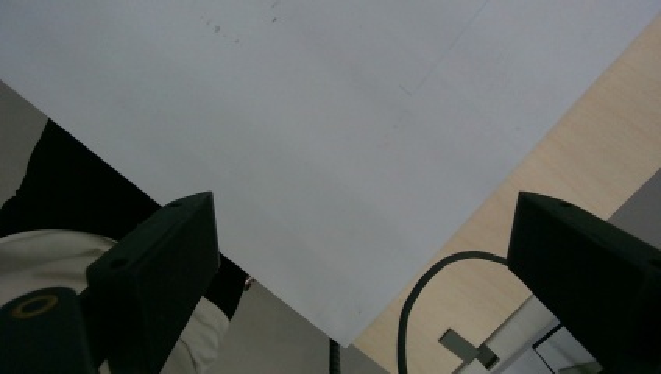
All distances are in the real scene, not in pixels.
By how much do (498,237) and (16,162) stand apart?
1.476 meters

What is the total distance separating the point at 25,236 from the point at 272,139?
0.435 m

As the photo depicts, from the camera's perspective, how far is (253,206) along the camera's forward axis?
378 millimetres

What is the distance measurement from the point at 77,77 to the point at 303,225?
300 mm

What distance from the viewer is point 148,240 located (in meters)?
0.070

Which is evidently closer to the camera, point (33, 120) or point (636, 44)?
point (636, 44)

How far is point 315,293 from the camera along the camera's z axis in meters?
0.386

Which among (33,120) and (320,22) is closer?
(320,22)

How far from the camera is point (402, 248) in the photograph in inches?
14.63

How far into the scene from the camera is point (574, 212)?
0.264 feet

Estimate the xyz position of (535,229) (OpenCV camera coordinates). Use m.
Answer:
(0.053, 0.011, 0.087)

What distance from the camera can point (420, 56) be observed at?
34.1 cm

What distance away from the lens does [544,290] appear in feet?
0.282

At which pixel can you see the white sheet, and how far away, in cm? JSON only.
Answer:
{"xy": [312, 117], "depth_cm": 35.9}

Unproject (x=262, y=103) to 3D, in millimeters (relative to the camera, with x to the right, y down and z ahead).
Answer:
(-72, -89, 361)

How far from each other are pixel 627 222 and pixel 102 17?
136.8 centimetres

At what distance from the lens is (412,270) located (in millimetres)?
374
